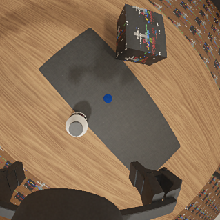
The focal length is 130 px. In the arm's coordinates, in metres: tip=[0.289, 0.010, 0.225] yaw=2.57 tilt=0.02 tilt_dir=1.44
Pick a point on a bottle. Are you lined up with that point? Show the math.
Bottle: pixel (76, 125)
Going straight down, the gripper lands at: (79, 131)
Gap right in the picture ≈ -0.005 m
Gap up in the picture ≈ 0.013 m
Picture right, in the arm's axes = (cos(yaw), sin(yaw)) = (cos(2.57), sin(2.57)) = (-0.841, 0.541)
Picture up, in the arm's axes = (-sin(yaw), cos(yaw)) = (-0.541, -0.841)
Move = gap right × picture right + gap up × picture up = -0.005 × (-0.841, 0.541) + 0.013 × (-0.541, -0.841) = (-0.003, -0.014) m
New position = tip + move = (0.289, 0.010) + (-0.003, -0.014) = (0.286, -0.004) m
Length of the move = √((-0.003)² + (-0.014)²) = 0.014 m
Lined up (within 0.02 m)? 0.014 < 0.02, so yes
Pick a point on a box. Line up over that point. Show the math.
Box: pixel (140, 36)
Going straight down, the gripper lands at: (79, 131)
Gap right in the picture ≈ 0.142 m
Gap up in the picture ≈ 0.221 m
Picture right, in the arm's axes = (cos(yaw), sin(yaw)) = (cos(2.57), sin(2.57)) = (-0.841, 0.541)
Picture up, in the arm's axes = (-sin(yaw), cos(yaw)) = (-0.541, -0.841)
Move = gap right × picture right + gap up × picture up = 0.142 × (-0.841, 0.541) + 0.221 × (-0.541, -0.841) = (-0.239, -0.109) m
New position = tip + move = (0.289, 0.010) + (-0.239, -0.109) = (0.050, -0.099) m
Length of the move = √((-0.239)² + (-0.109)²) = 0.263 m
Lined up to begin with (within 0.02 m)? 0.263 ≥ 0.02, so no
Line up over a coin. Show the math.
Coin: pixel (107, 98)
Going straight down, the gripper lands at: (79, 131)
Gap right in the picture ≈ 0.078 m
Gap up in the picture ≈ 0.069 m
Picture right, in the arm's axes = (cos(yaw), sin(yaw)) = (cos(2.57), sin(2.57)) = (-0.841, 0.541)
Picture up, in the arm's axes = (-sin(yaw), cos(yaw)) = (-0.541, -0.841)
Move = gap right × picture right + gap up × picture up = 0.078 × (-0.841, 0.541) + 0.069 × (-0.541, -0.841) = (-0.103, -0.016) m
New position = tip + move = (0.289, 0.010) + (-0.103, -0.016) = (0.186, -0.006) m
Length of the move = √((-0.103)² + (-0.016)²) = 0.104 m
Lined up to begin with (within 0.02 m)? 0.104 ≥ 0.02, so no
